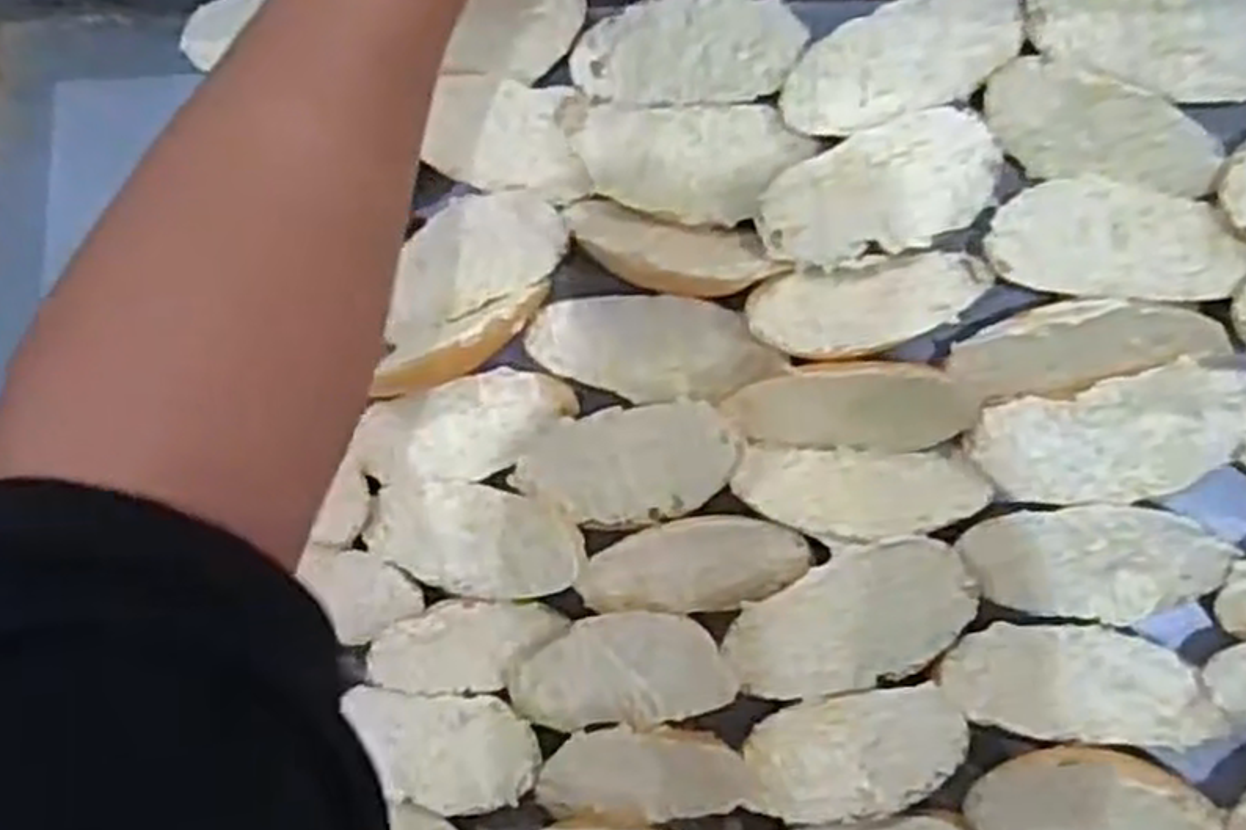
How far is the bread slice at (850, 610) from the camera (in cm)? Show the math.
Endpoints: (738, 683), (965, 570)
Actual size ≈ 8.9 cm
Size in the image = sqrt((965 - 738)^2 + (683 - 570)^2) = 254 px
Focal length ≈ 1150 px
Distance = focal length * actual size / size in the image = 1150 * 8.9 / 254 = 40.3 cm
